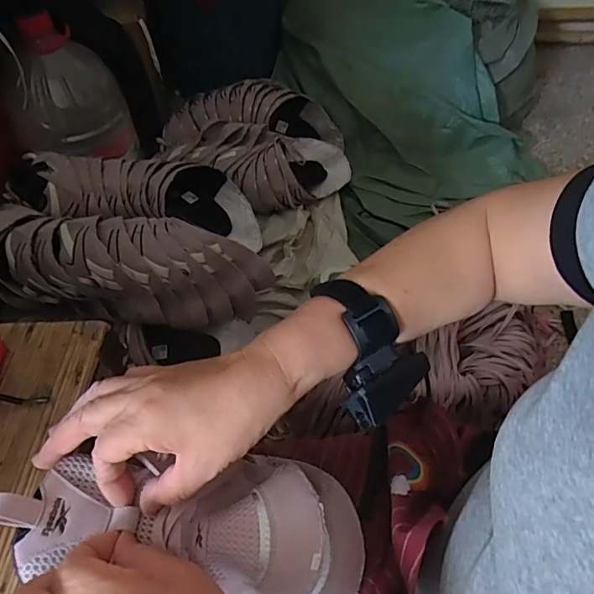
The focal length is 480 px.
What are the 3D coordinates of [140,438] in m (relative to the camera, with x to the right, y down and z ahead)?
(-0.091, 0.082, 0.281)

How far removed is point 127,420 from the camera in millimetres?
286

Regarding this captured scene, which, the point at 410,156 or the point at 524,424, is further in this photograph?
the point at 410,156

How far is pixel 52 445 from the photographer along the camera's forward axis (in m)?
0.316

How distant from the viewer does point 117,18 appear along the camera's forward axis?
3.234 feet

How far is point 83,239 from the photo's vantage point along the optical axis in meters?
0.713

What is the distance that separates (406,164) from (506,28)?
0.370m

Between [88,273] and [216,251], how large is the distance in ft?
0.635

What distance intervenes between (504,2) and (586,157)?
45.6cm

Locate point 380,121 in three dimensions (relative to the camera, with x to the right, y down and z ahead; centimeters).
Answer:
(19.7, -41.5, 114.4)

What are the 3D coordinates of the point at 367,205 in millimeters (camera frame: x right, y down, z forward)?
(162, -213, 1121)

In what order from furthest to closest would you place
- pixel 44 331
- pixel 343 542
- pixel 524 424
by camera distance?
pixel 44 331
pixel 343 542
pixel 524 424

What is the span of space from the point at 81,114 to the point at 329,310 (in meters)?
0.834

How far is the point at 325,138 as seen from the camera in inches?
46.79

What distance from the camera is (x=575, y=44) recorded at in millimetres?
1460

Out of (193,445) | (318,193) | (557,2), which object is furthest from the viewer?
(557,2)

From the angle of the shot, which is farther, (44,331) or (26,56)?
(26,56)

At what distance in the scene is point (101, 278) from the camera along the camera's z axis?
0.728 meters

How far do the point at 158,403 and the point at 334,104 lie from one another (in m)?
1.034

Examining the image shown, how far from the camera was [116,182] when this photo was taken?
0.882 m

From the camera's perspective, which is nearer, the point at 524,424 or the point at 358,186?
the point at 524,424

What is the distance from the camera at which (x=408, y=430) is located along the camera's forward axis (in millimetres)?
416

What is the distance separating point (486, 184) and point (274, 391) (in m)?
1.070
